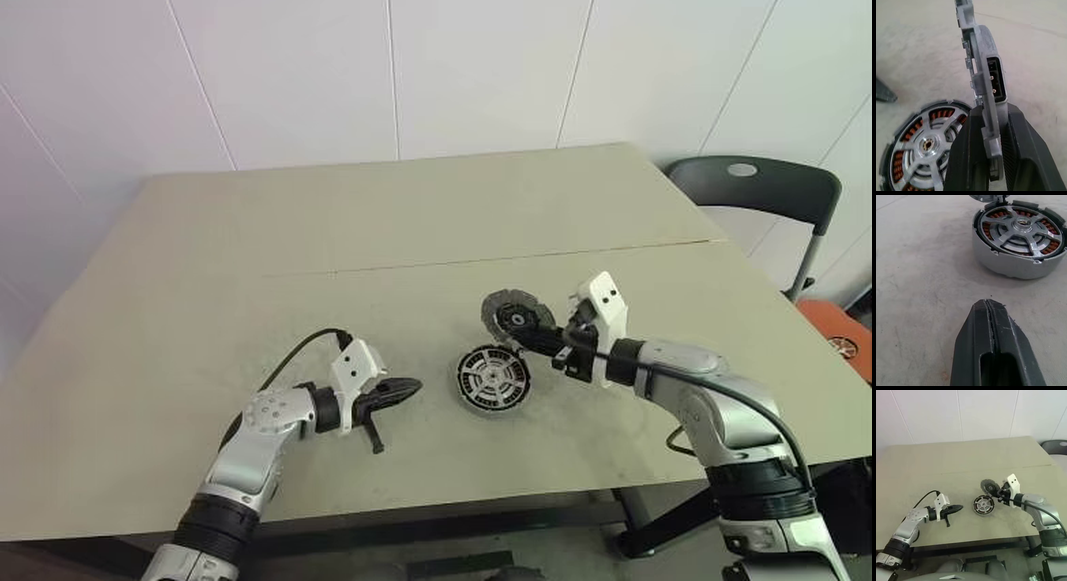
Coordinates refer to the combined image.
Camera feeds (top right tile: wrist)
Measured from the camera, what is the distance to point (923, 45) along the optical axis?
1.032 ft

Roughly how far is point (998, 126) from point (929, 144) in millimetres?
93

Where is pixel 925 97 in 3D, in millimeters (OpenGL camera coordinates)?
(-62, -3, -220)

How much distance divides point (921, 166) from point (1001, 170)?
88mm

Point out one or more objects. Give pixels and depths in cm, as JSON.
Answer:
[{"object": "lid", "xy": [982, 59], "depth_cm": 6.3}]

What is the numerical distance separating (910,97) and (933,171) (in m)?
0.134

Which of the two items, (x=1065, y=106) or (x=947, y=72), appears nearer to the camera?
(x=1065, y=106)

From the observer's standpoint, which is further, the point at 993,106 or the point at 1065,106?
the point at 1065,106

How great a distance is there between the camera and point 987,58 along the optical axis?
0.232 feet

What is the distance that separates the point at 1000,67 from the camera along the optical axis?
71mm

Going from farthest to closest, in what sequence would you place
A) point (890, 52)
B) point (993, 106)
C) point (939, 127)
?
point (890, 52) > point (939, 127) > point (993, 106)

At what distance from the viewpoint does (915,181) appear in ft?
0.401

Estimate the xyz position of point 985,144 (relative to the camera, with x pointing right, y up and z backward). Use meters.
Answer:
(0.005, -0.019, -0.061)

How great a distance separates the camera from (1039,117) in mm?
170

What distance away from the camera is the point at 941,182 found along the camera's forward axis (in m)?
0.112

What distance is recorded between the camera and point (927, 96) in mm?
220

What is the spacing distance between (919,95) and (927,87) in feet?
0.052

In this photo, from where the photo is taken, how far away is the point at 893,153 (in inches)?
5.50
